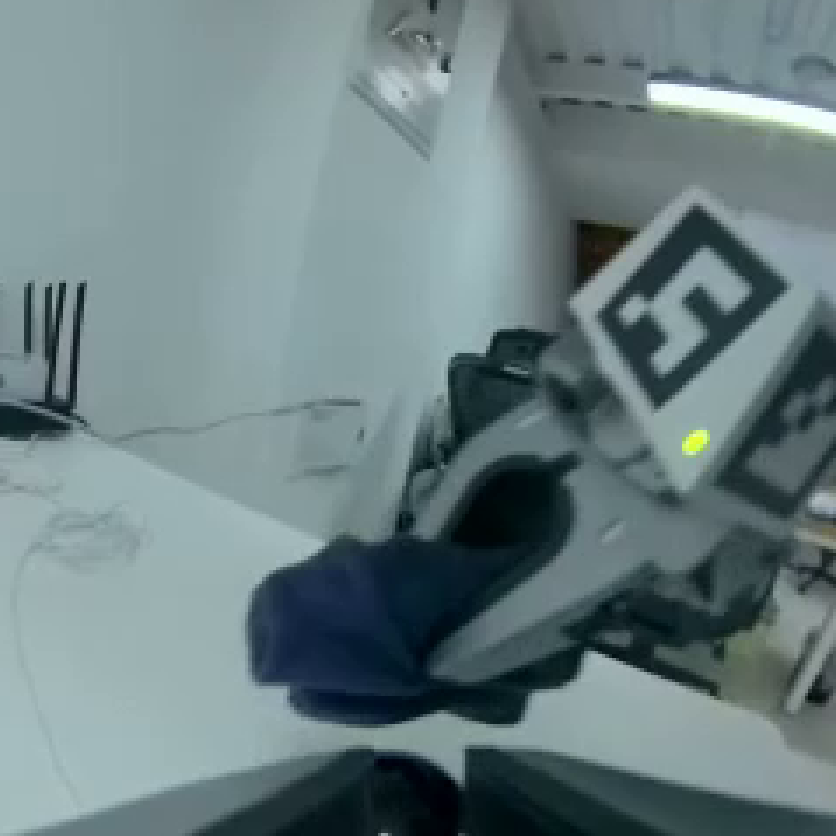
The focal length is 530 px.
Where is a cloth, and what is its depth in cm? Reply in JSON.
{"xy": [348, 627], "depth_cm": 17.5}
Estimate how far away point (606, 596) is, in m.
0.16
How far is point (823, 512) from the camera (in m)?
1.66
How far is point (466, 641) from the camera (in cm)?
18.0
